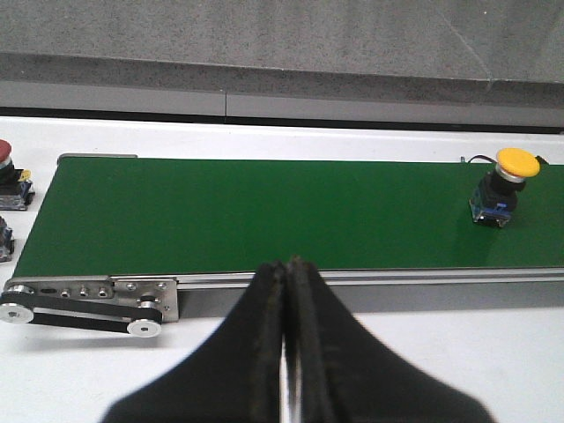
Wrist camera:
which is deeper point (84, 294) or point (259, 270)
Format: JSON
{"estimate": "point (84, 294)"}
Could you figure out which of point (356, 55) and point (463, 262) is farther away? Format: JSON
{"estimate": "point (356, 55)"}
Let me know the depth of point (520, 327). I need it in cm. Format: JSON
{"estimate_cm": 43.5}
Let me know the depth of point (436, 336). I need it in cm. Format: JSON
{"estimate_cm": 42.0}
the depth at point (537, 320) in cm? Format: JSON
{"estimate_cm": 44.3}
Estimate the real-world distance between point (84, 294) and point (463, 262). I need it in cm. Format: JSON
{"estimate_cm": 33.0}
